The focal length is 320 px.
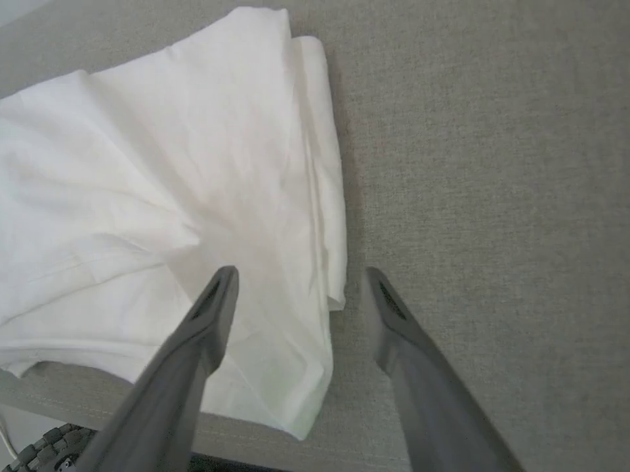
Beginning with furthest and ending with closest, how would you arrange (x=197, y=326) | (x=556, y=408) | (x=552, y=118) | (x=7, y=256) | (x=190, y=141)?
(x=7, y=256) → (x=190, y=141) → (x=552, y=118) → (x=556, y=408) → (x=197, y=326)

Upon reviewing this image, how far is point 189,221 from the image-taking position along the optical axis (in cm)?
16.7

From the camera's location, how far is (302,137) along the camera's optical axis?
16.8cm

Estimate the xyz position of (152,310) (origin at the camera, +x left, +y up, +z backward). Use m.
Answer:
(0.087, -0.040, -0.169)

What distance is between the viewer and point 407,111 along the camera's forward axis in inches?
6.88

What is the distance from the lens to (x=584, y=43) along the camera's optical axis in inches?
6.48

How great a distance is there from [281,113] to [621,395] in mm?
198

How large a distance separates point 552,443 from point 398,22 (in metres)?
0.227

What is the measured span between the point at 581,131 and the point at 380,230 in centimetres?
10.3

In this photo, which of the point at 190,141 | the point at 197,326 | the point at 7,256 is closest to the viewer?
the point at 197,326

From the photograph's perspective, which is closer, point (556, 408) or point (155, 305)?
point (556, 408)

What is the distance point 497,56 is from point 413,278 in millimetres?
127

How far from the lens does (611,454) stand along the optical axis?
127mm

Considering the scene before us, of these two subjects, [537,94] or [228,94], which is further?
[228,94]

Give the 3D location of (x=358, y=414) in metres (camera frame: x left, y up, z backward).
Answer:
(-0.021, -0.087, -0.159)

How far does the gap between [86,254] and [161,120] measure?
0.309 feet

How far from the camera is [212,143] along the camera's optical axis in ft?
0.601

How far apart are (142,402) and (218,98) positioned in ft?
0.574

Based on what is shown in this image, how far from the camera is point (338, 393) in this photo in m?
0.162

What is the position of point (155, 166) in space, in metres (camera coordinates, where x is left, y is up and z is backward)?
(0.094, 0.041, -0.185)

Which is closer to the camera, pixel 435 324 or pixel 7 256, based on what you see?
pixel 435 324

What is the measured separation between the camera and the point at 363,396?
6.26 inches

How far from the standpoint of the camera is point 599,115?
15.3cm
